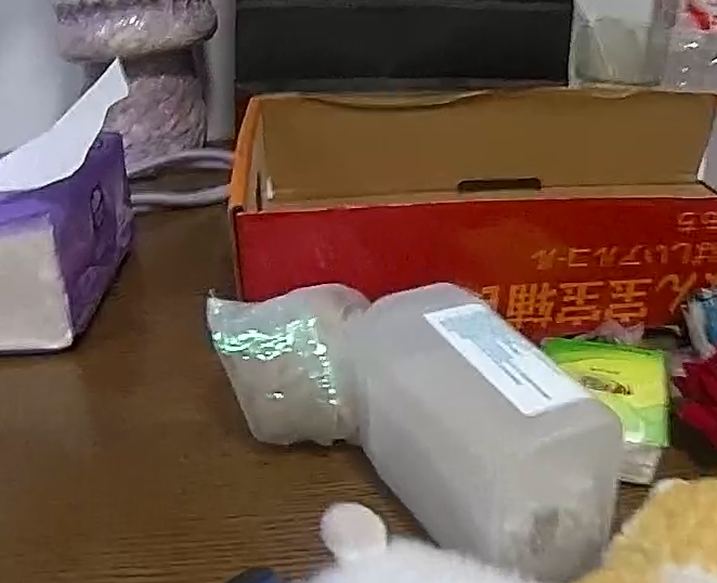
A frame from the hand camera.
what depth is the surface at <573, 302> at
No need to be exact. 33 centimeters
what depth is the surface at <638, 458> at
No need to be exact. 25 centimeters
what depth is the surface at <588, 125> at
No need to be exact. 52 centimeters
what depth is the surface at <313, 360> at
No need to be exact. 26 centimeters
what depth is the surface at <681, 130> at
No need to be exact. 53 centimeters
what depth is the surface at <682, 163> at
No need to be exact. 54 centimeters
